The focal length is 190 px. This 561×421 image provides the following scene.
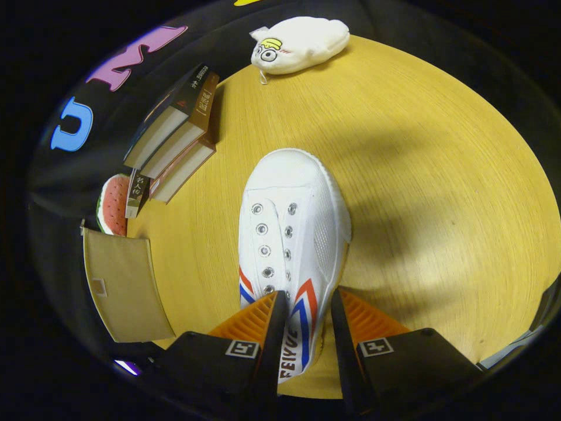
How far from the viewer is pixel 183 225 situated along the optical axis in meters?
0.300

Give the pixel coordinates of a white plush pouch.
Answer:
(298, 44)

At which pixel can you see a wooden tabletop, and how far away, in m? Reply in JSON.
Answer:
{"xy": [427, 176], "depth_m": 0.128}

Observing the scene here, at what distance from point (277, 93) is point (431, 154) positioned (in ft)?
0.828

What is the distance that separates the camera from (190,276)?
0.269 meters

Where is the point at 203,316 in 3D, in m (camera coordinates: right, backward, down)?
(-0.131, -0.242, 0.187)

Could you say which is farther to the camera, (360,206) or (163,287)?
(163,287)

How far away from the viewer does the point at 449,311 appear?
0.091 m

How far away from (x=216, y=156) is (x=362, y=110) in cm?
22.7

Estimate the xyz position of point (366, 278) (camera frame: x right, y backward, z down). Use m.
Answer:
(0.071, -0.141, 0.066)

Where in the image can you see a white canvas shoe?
[290, 234]

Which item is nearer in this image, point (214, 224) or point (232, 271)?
point (232, 271)

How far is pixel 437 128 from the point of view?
4.93 inches

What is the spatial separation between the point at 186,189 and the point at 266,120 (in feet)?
0.635

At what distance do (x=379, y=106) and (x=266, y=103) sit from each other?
177 mm

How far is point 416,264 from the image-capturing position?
0.396 ft

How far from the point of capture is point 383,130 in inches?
6.20

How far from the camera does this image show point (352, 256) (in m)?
0.152

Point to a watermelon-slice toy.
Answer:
[113,204]

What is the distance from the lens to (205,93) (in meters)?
0.278

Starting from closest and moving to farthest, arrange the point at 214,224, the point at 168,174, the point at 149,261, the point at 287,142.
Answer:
the point at 287,142, the point at 214,224, the point at 168,174, the point at 149,261
